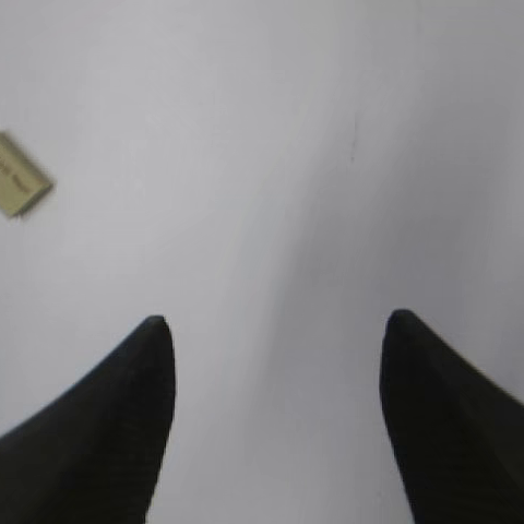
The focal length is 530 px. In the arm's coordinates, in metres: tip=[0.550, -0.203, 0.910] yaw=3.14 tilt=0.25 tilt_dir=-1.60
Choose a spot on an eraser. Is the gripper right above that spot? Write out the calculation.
Eraser: pixel (6, 175)
Spot straight below the gripper: (275, 247)
Gap right in the image ≈ -0.113 m
Gap up in the image ≈ 0.035 m
Image right, in the arm's axes = (cos(yaw), sin(yaw)) = (cos(3.14), sin(3.14)) = (-1.000, 0.002)
Image up, in the arm's axes = (-sin(yaw), cos(yaw)) = (-0.002, -1.000)
Move = gap right · image right + gap up · image up = -0.113 · (-1.000, 0.002) + 0.035 · (-0.002, -1.000) = (0.113, -0.035) m
Goal = tip + move = (0.550, -0.203) + (0.113, -0.035) = (0.663, -0.238) m
Length of the move = √(0.113² + (-0.035)²) = 0.118 m
Lined up (within 0.02 m)? 0.118 ≥ 0.02, so no
